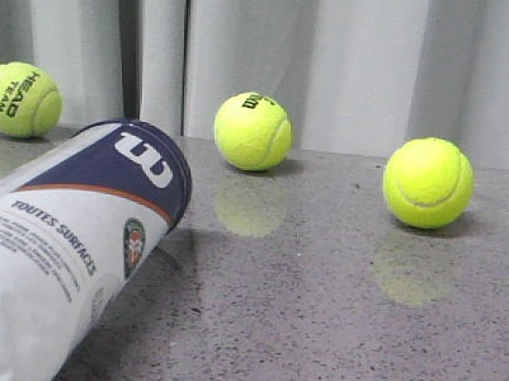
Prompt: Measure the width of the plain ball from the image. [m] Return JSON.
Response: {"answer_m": 0.064}

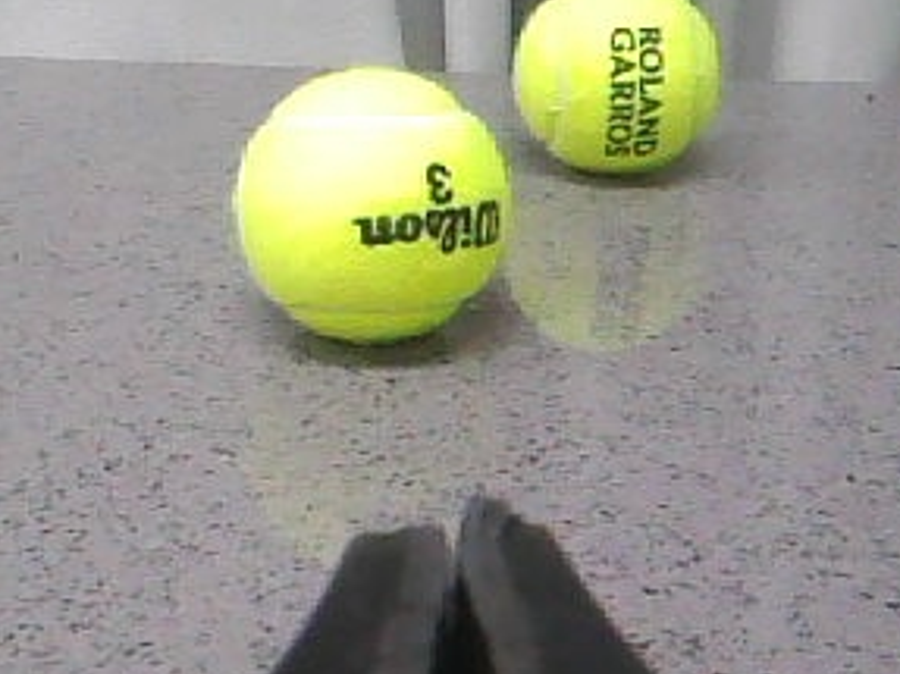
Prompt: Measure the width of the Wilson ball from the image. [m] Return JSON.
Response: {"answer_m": 0.067}

